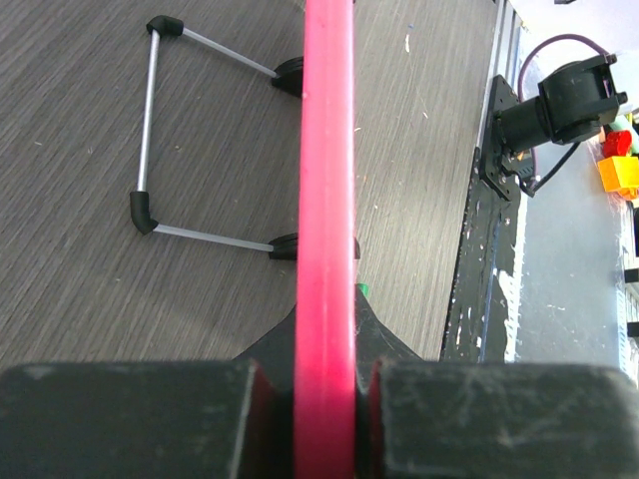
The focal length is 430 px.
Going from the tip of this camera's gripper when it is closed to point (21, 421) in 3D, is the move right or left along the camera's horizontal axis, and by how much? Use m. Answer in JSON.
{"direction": "left", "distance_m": 0.026}

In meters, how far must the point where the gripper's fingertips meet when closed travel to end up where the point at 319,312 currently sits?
0.101

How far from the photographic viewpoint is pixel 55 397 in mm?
33

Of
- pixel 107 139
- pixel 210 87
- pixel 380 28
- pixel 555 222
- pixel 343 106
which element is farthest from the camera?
pixel 555 222

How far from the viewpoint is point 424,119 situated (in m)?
0.493

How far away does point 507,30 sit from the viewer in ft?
2.330

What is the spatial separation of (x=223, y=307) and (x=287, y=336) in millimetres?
203

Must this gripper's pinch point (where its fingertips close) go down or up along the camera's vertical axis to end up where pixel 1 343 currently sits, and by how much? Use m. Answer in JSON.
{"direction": "down", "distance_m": 0.032}

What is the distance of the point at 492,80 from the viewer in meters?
0.630

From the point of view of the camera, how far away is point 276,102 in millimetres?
356

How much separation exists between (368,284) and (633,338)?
0.681 m

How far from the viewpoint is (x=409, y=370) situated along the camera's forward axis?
0.034 m

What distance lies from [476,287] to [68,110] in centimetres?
41.9

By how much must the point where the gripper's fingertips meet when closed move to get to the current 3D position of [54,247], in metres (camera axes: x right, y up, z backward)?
(-0.146, 0.014, -0.087)

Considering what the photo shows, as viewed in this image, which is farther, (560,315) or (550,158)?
(550,158)

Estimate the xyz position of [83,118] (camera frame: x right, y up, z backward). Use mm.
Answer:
(-139, 72, -260)

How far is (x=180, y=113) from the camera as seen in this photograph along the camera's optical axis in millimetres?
300

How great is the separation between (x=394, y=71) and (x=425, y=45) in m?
0.090

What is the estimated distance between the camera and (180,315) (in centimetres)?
27.0

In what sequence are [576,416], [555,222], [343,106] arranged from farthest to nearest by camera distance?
[555,222]
[343,106]
[576,416]

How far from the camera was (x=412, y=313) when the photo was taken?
408 mm

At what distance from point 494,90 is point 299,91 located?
15.01 inches

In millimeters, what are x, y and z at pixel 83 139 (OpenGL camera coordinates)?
(-138, 59, -258)

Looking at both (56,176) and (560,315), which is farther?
(560,315)

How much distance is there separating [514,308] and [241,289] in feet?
1.243

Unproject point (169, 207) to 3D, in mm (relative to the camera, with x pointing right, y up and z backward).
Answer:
(-96, 21, -281)

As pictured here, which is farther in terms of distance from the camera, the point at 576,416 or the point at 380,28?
the point at 380,28
